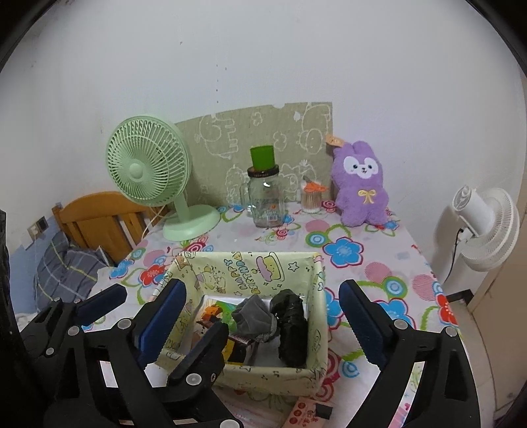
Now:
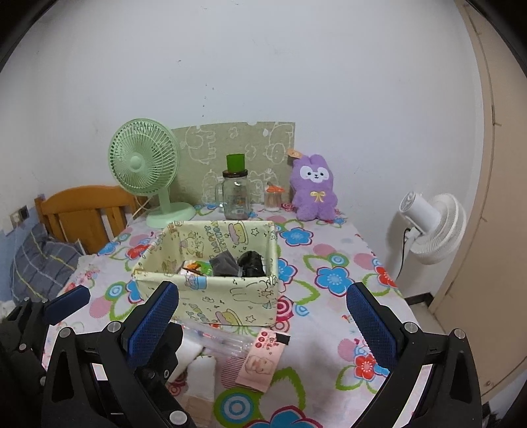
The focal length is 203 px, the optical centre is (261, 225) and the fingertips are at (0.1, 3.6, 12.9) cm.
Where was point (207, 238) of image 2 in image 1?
[229, 274]
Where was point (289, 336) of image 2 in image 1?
[331, 408]
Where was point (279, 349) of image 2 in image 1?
[318, 426]
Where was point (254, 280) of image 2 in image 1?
[293, 374]
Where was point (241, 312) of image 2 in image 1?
[275, 389]
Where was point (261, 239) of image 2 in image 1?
[302, 275]
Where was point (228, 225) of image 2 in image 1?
[255, 258]
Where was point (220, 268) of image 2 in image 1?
[247, 329]
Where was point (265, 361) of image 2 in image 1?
out of view
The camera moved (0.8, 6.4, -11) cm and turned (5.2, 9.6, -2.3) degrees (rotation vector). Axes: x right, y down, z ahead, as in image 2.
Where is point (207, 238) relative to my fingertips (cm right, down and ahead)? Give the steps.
Match in image 1: (229, 274)
Lens distortion: small
Corrected for the turn = (229, 274) rotated by (-5.2, -9.6, 2.3) degrees = (189, 294)
Parallax in y = 294 − 238 = 56 px
Pixels from centre = 294 − 225 = 69 px
Depth = (focal length × move down − pixels from centre × move ahead) / parallax = (203 × 6.4 − 69 × (-11)) / 56 = (1299.2 − (-759)) / 56 = 2058.2 / 56 = 36.8 cm
Right of the camera ≈ -10.1 cm
Down from the camera ≈ 2.4 cm
Offset = (right, down, depth) − fingertips = (-10.1, 2.4, 36.8) − (0.1, 3.6, 12.9) = (-10.2, -1.2, 23.9) cm
Between the fingers? no
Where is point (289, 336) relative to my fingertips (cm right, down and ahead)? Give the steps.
Match in image 1: (331, 408)
Lens distortion: too large to triangulate
Estimated depth ≈ 24.4 cm
Right of the camera ≈ 3.7 cm
Down from the camera ≈ 15.1 cm
Offset = (right, down, depth) − fingertips = (3.7, 15.1, 24.4) − (0.1, 3.6, 12.9) = (3.6, 11.5, 11.5) cm
Between the fingers? no
